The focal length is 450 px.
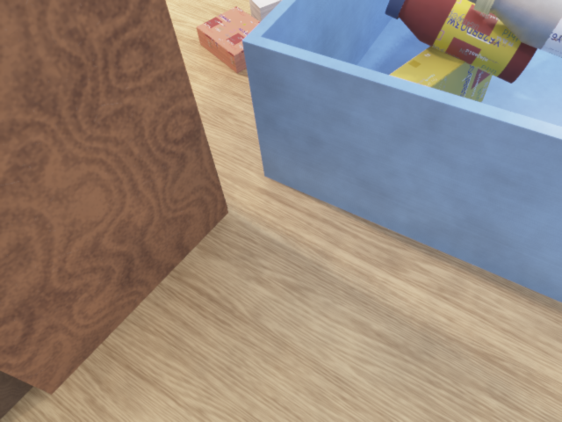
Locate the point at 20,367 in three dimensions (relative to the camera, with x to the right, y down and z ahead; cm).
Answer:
(-19.3, 11.6, 33.2)

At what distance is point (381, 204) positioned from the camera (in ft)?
1.381

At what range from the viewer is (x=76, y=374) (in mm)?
386

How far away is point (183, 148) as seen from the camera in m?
0.362

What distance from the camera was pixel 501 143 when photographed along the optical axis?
30.0 cm

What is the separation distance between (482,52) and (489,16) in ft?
0.102

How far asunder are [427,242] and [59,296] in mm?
319

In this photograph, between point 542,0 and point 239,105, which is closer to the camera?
point 542,0

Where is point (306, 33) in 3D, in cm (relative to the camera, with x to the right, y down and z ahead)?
(2.5, -16.8, 42.6)

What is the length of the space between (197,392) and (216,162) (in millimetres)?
250

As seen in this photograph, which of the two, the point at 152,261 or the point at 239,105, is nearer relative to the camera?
the point at 152,261

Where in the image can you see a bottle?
[464,34]

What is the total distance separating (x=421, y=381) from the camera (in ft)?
1.186

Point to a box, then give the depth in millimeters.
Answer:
(227, 37), 598 millimeters

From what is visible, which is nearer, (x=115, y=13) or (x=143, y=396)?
(x=115, y=13)

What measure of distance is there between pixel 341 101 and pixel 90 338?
287 mm

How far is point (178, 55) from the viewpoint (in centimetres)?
31.1

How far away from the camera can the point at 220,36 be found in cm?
60.1

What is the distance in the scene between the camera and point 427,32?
41.9cm
